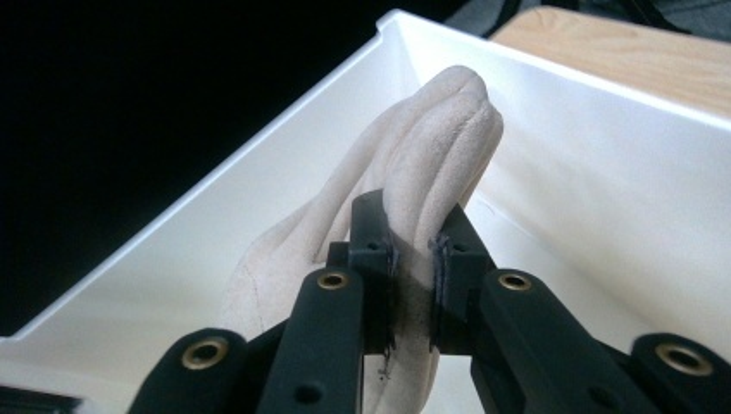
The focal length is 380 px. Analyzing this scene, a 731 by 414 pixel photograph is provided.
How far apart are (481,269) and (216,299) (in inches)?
8.39

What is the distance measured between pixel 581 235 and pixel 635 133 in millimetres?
90

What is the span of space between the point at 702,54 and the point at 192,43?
1.873 ft

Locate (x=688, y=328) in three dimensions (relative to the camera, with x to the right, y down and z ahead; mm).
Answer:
(158, 59, 181)

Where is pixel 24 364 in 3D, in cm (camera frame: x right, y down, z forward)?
(-18.2, 8.5, 20.0)

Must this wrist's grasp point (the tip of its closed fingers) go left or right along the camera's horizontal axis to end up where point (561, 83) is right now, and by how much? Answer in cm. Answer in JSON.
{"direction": "right", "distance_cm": 6.5}

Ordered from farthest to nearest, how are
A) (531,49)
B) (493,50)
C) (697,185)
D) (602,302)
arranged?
1. (531,49)
2. (602,302)
3. (493,50)
4. (697,185)

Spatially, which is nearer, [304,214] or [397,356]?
[397,356]

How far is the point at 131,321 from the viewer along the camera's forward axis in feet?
0.724

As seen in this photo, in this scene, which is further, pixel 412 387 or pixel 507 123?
pixel 507 123

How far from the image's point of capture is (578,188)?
17.8 cm

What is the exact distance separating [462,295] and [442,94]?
58 mm

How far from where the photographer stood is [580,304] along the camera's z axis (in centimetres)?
22.0

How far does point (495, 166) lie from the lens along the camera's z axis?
0.238 m

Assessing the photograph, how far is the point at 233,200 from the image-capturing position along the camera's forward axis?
21.5 centimetres

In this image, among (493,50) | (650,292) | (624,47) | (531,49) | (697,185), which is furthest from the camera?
(531,49)

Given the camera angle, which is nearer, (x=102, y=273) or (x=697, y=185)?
(x=697, y=185)

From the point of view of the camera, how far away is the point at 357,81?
8.53 inches

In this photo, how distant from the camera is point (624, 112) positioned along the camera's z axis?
0.413 ft

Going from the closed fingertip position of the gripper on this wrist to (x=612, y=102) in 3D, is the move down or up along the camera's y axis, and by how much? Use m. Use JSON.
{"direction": "up", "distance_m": 0.042}

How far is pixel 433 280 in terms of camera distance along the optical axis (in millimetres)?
84

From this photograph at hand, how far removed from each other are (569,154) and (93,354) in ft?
0.913

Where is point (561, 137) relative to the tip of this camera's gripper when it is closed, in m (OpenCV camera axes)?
(0.077, -0.037, 0.050)

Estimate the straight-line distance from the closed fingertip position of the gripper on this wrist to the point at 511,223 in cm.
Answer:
18.1

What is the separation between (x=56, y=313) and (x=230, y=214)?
0.101m

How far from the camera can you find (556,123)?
15.9cm

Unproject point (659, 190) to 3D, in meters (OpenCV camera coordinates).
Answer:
(0.109, -0.006, 0.137)
